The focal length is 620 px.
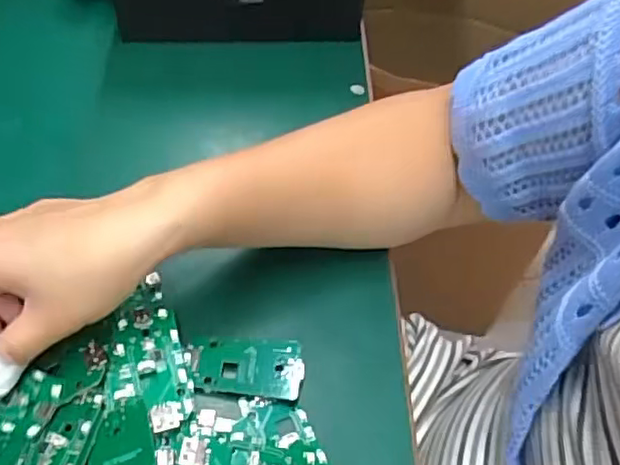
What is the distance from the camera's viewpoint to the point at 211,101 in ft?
1.570

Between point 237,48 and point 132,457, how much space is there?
12.76 inches

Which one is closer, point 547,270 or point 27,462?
point 27,462

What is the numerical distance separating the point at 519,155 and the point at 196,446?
0.680 ft

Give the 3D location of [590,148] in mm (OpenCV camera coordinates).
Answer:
(118, -36, 286)

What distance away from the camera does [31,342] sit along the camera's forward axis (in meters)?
0.274

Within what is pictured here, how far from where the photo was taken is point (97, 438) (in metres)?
0.279

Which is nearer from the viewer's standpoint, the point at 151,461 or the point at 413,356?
the point at 151,461

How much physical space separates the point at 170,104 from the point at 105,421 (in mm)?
267

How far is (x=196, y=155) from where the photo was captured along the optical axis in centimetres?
48.4

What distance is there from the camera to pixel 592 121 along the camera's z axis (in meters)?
0.276

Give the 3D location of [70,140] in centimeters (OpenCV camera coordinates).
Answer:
(-17.9, -6.8, 44.6)

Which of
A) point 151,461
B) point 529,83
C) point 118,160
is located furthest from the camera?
point 118,160

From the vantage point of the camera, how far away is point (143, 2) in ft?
1.911

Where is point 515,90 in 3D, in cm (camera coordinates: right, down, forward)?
(9.3, -6.6, 30.7)

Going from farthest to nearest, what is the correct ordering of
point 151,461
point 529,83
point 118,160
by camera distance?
point 118,160 > point 529,83 > point 151,461

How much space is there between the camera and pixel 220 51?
48.5 cm

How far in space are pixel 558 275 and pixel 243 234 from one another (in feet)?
0.497

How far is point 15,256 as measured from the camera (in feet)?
0.858

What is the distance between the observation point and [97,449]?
0.905 ft

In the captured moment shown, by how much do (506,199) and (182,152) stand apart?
0.824 feet

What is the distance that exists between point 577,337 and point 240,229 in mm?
155

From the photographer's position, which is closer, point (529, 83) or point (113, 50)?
point (529, 83)
